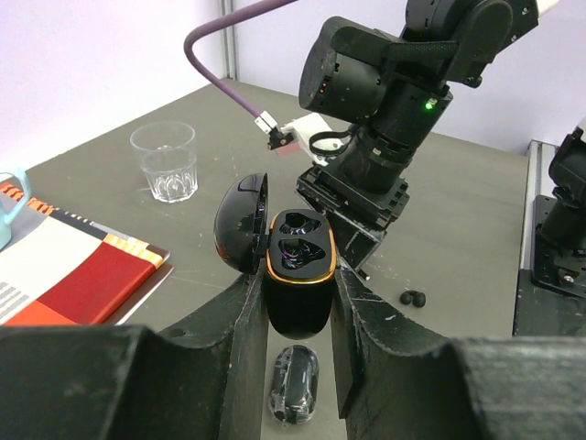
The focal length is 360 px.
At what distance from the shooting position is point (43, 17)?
536 mm

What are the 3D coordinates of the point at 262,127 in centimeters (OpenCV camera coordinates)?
(-3.5, -9.3, 35.9)

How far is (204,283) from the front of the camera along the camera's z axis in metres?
0.41

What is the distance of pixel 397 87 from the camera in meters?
0.28

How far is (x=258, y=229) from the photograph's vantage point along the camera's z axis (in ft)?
0.37

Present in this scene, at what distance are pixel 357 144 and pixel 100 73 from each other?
554 mm

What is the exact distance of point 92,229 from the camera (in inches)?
17.59

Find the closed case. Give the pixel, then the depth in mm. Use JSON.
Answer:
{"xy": [293, 385], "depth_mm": 297}

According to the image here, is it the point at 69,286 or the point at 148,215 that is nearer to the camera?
the point at 69,286

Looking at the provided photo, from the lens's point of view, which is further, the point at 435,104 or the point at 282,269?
the point at 435,104

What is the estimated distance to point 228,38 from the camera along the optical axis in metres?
0.89

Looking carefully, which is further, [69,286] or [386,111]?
[69,286]

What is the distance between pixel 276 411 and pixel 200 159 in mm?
431

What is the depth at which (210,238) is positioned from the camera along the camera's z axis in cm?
46.1

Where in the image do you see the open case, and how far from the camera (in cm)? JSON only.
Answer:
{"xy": [298, 316], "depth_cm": 11.8}

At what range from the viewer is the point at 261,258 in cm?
12.0

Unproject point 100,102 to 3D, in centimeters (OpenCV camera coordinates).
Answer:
(-36.7, -22.0, 65.9)

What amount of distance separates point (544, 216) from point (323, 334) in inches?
14.89

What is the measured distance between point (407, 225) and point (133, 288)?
35.5cm
